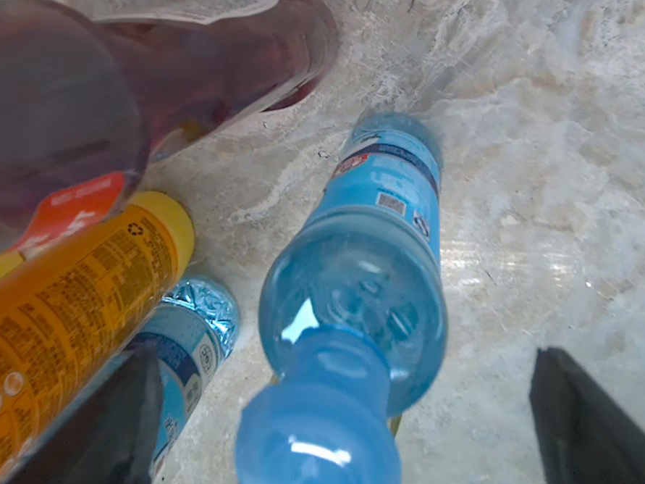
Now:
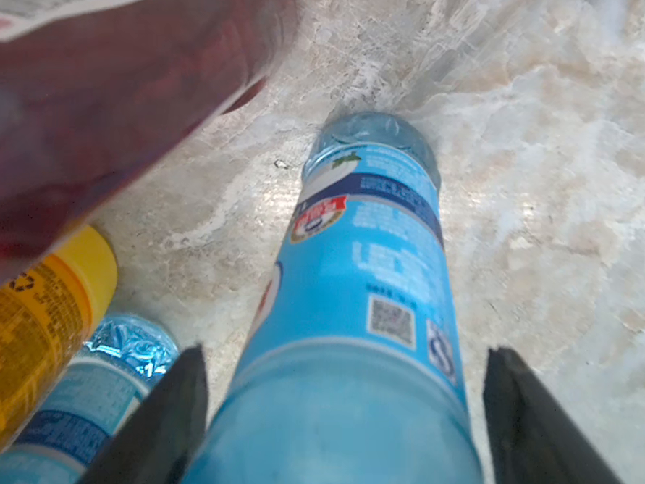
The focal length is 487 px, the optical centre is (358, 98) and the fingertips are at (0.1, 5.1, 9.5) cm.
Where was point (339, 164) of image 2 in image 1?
[365, 141]
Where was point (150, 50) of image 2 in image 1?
[258, 43]
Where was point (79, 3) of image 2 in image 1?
[228, 13]
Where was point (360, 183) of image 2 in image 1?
[379, 148]
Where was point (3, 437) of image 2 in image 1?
[122, 333]
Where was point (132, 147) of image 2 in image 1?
[248, 89]
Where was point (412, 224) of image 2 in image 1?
[414, 173]
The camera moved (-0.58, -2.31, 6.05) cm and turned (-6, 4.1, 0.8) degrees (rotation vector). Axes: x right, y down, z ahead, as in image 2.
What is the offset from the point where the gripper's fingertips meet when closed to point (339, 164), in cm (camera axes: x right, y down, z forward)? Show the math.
In image 1: (365, 141)
Lens distortion: small
Without the rotation = (365, 141) rotated by (6, -4.1, -0.8) degrees = (330, 90)
Parallax in y = 90 - 164 = -74 px
Pixels from centre = 90 - 98 = -8 px
Depth = (focal length × move down - pixels from centre × move ahead) / parallax = (487 × (-2.31) - (-8) × 6.05) / (-74) = (-1124.97 - (-48.4)) / (-74) = -1076.57 / (-74) = 14.5 cm
Right of the camera ≈ -0.6 cm
Down from the camera ≈ 1.8 cm
From the fingertips = (right, down, depth) - fingertips = (-0.6, 1.8, 14.5) - (0.1, 5.1, 9.5) = (-0.7, -3.3, 5.0) cm
Between the fingers? no
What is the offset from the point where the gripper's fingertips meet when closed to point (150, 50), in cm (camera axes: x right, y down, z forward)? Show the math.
In image 1: (258, 43)
Lens distortion: small
Without the rotation = (258, 43) rotated by (6, -4.1, -0.8) degrees = (218, -9)
Parallax in x = 218 - 150 = 68 px
Pixels from centre = 218 - 358 = -140 px
Depth = (focal length × move right - pixels from centre × move ahead) / parallax = (487 × (-0.58) - (-140) × 6.05) / 68 = (-282.46 - (-847)) / 68 = 564.54 / 68 = 8.3 cm
Right of the camera = (x - centre x) × depth / focal length = (150 - 358) × 8.3 / 487 = -3.5 cm
Down from the camera = (y - centre y) × depth / focal length = (50 - 98) × 8.3 / 487 = -0.8 cm
From the fingertips = (right, down, depth) - fingertips = (-3.5, -0.8, 8.3) - (0.1, 5.1, 9.5) = (-3.6, -5.9, -1.2) cm
Between the fingers? no
